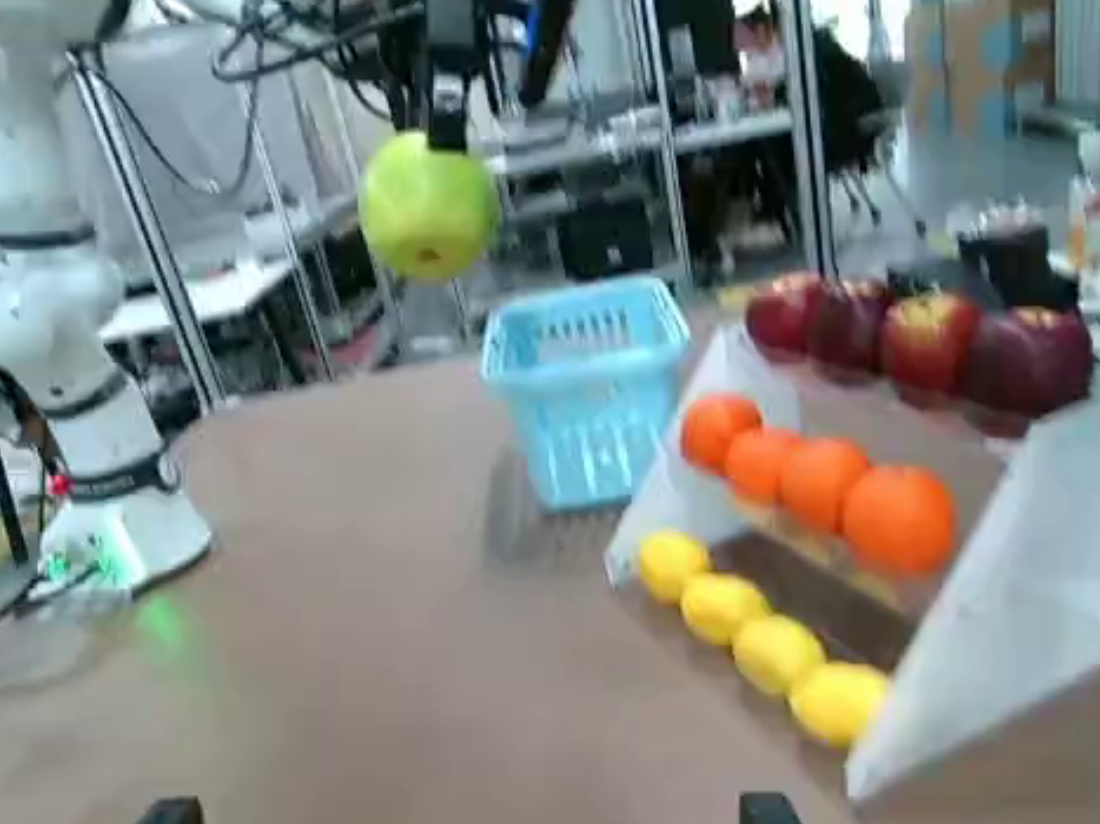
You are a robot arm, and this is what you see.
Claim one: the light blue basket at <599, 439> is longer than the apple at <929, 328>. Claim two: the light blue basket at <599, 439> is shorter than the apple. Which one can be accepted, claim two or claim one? Claim one
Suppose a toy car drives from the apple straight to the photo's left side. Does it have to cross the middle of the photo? Yes
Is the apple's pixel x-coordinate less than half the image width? No
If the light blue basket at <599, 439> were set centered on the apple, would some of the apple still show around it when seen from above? No
